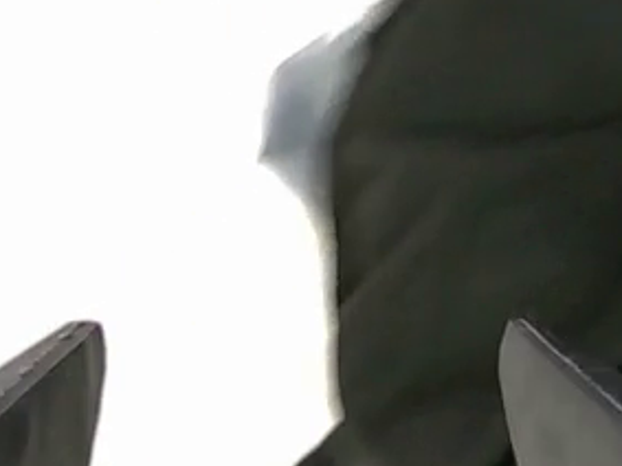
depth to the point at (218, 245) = 496mm
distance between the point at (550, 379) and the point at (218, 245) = 384mm
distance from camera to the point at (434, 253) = 265mm
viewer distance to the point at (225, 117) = 515mm
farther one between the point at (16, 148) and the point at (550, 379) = the point at (16, 148)
